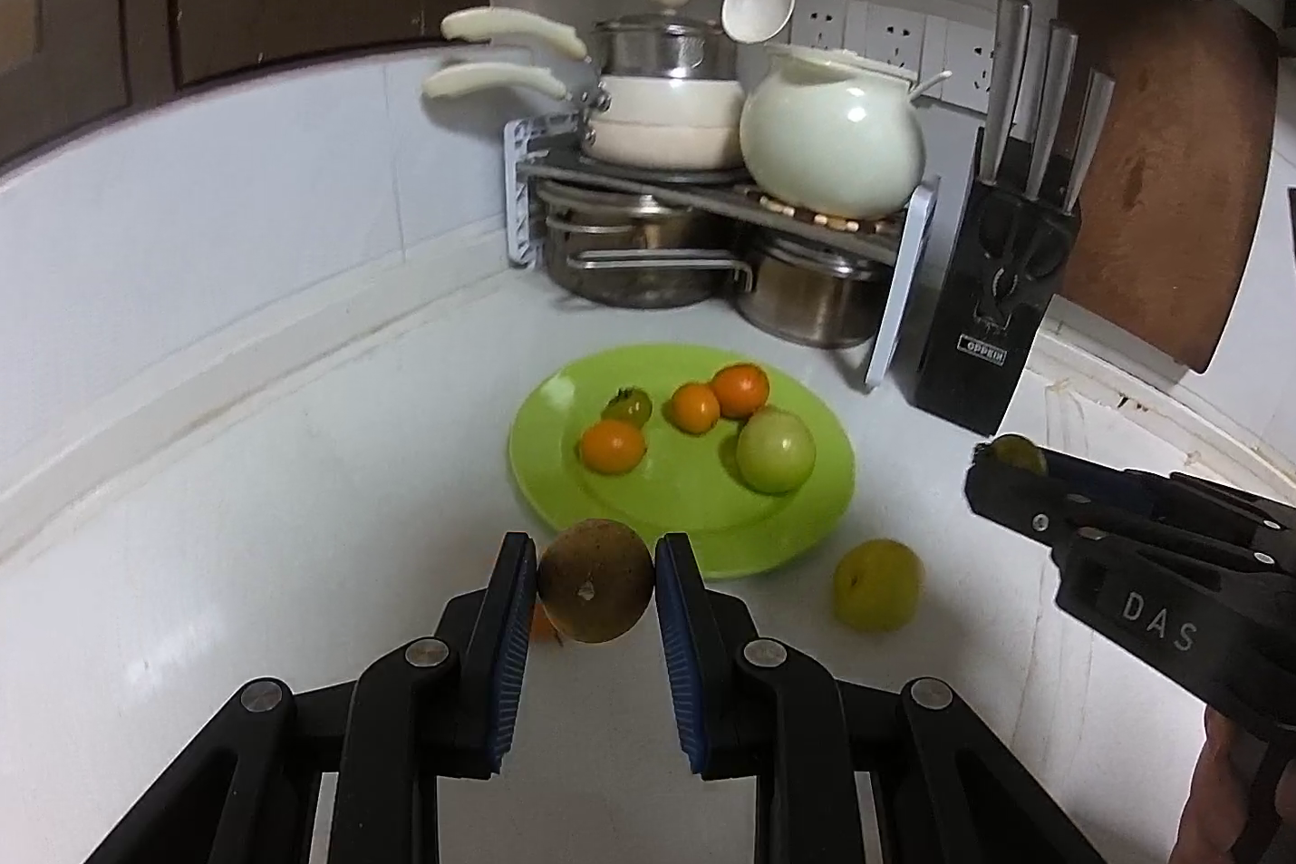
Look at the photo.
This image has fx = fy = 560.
Would the orange @ [613, 443] take up more room on the table than the white ceramic pot @ [829, 124]?
No

If the picture were rotated 90 degrees clockwise, would the black knife block @ [1010, 251] appear above or below the orange @ [613, 443]?
Below

On a slide of this picture viewed from its reverse side, which way from the black knife block @ [1010, 251] is the orange @ [613, 443], right or left?
Right

